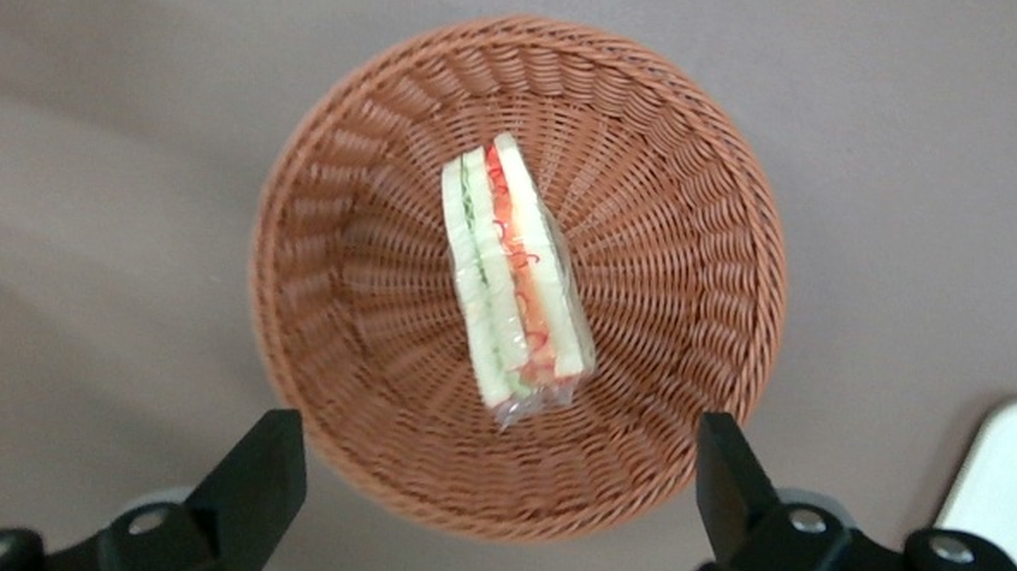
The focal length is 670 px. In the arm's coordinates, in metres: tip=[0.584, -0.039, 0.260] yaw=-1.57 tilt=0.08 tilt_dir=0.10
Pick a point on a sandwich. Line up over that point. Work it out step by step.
Sandwich: at (510, 279)
Spot straight below the gripper: (530, 296)
Error right in the picture ~ -0.010 m
Error up in the picture ~ 0.007 m
Picture right, in the arm's axes = (cos(yaw), sin(yaw)) = (cos(-1.57), sin(-1.57)) = (0.001, -1.000)
Picture up, in the arm's axes = (-sin(yaw), cos(yaw)) = (1.000, 0.001)
Move = error right * picture right + error up * picture up = -0.010 * (0.001, -1.000) + 0.007 * (1.000, 0.001) = (0.007, 0.010) m
Goal = tip + move = (0.584, -0.039) + (0.007, 0.010) = (0.591, -0.029) m
Length of the move = sqrt(0.007**2 + 0.010**2) = 0.012 m
Lined up already (within 0.02 m)? 0.012 < 0.02, so yes
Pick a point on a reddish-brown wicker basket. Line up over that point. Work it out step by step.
Reddish-brown wicker basket: at (689, 234)
Spot straight below the gripper: (530, 296)
Error right in the picture ~ 0.091 m
Error up in the picture ~ 0.016 m
Picture right, in the arm's axes = (cos(yaw), sin(yaw)) = (cos(-1.57), sin(-1.57)) = (0.001, -1.000)
Picture up, in the arm's axes = (-sin(yaw), cos(yaw)) = (1.000, 0.001)
Move = error right * picture right + error up * picture up = 0.091 * (0.001, -1.000) + 0.016 * (1.000, 0.001) = (0.016, -0.091) m
Goal = tip + move = (0.584, -0.039) + (0.016, -0.091) = (0.600, -0.130) m
Length of the move = sqrt(0.016**2 + (-0.091)**2) = 0.092 m
Lined up already (within 0.02 m)? 0.092 >= 0.02, so no
